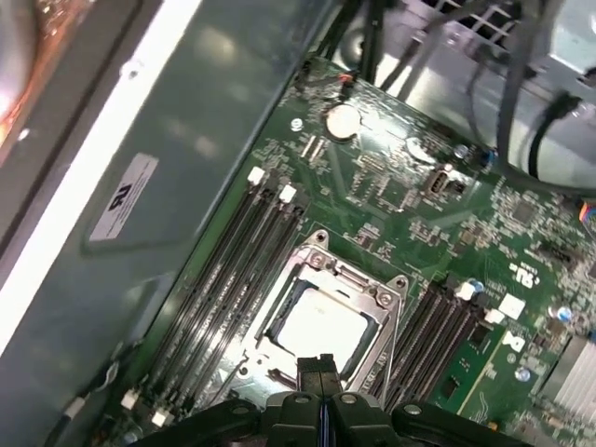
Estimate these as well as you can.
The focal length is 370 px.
Prompt: Can you tell how far the silver cpu cover at pixel <358, 280> is from the camera?
A) 218 mm B) 343 mm
Response: A)

Prompt: distance from camera to the spot at <27, 69>?
A) 335 mm B) 239 mm
Response: B)

Prompt: What distance separates the spot at <94, 387> from the camera?
A) 193 mm B) 375 mm
Response: A)

Prompt: How far off is the spot at <270, 364> from whoever took this picture?
A) 219 mm B) 400 mm
Response: A)

Prompt: Which is the closer of the two, the spot at <453, 358> or the spot at <47, 86>?
A) the spot at <453, 358> B) the spot at <47, 86>
Response: B)

